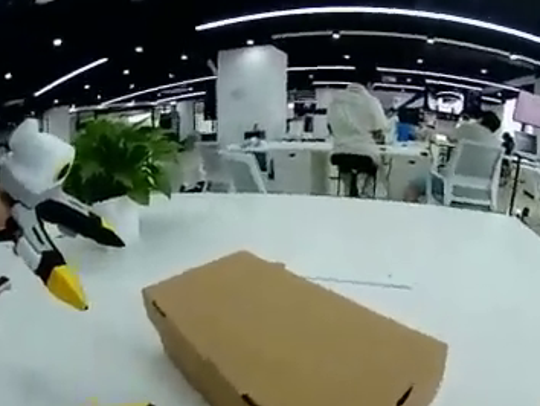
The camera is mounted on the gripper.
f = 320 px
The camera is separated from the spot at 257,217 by 93 centimetres.
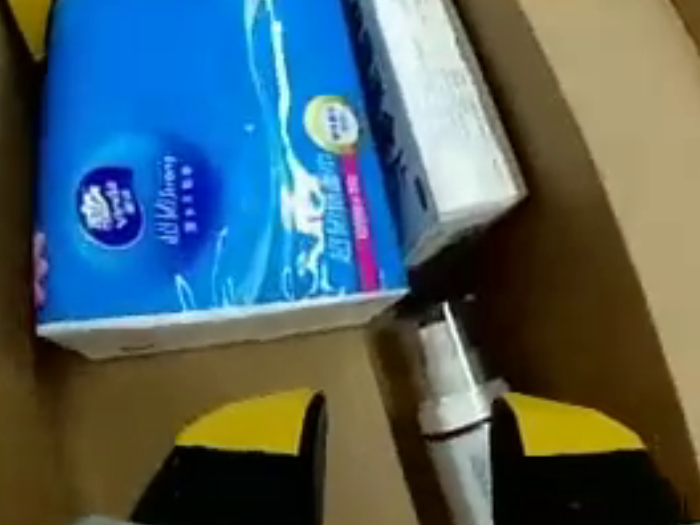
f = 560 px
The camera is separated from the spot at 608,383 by 13 centimetres.
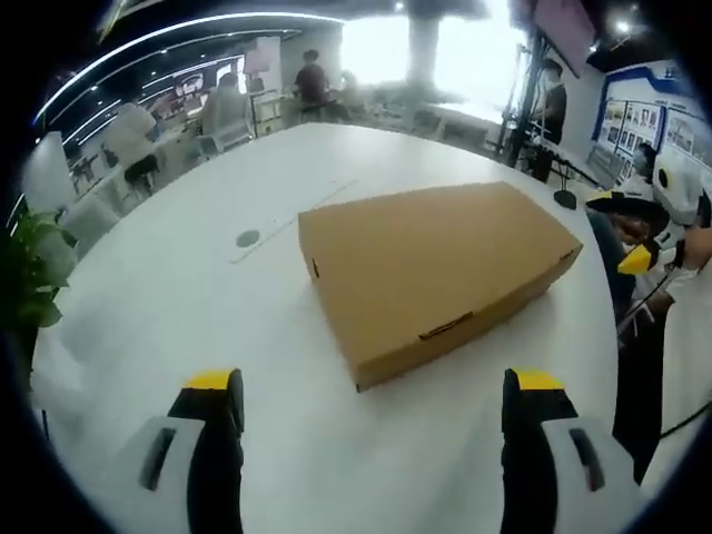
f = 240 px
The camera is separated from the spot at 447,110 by 170 centimetres.
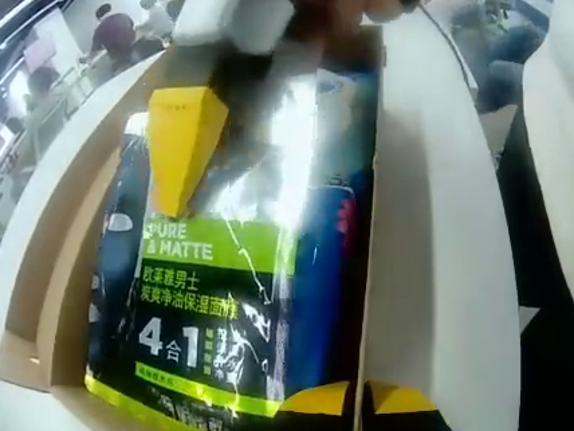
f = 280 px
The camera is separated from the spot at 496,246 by 15 centimetres.
